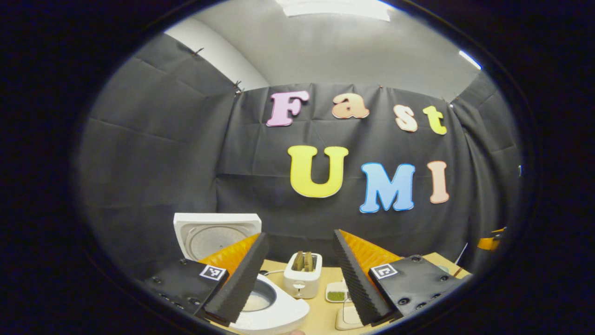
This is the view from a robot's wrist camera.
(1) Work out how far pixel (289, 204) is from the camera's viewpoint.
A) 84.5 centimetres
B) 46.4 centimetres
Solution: A)
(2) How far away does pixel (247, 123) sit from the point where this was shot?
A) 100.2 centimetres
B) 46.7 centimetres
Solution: A)
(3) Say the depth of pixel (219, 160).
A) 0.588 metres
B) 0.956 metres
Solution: B)
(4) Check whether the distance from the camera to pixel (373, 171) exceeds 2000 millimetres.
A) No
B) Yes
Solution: A)
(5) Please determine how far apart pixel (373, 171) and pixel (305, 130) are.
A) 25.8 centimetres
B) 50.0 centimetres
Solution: B)
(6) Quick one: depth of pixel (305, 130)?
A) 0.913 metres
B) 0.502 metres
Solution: A)
